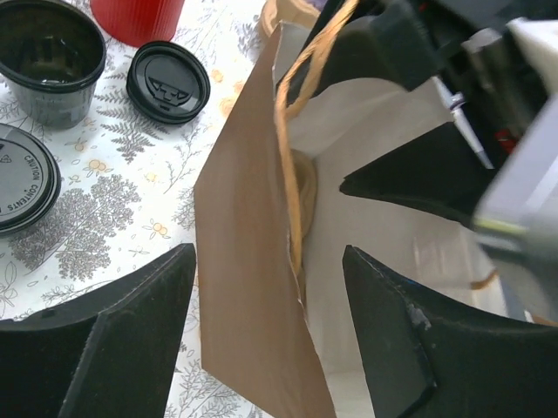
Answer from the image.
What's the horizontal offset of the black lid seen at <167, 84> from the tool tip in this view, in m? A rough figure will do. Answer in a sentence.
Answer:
Laterally, the black lid seen at <167, 84> lies away from the gripper tips by 0.12 metres left.
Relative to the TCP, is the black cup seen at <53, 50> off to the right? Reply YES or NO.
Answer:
NO
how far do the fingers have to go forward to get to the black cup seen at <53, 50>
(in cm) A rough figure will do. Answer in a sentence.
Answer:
Ignoring sideways offset, the black cup seen at <53, 50> is ahead of the fingertips along the tool axis by 26 centimetres.
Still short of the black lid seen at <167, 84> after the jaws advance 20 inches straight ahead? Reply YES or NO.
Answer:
NO
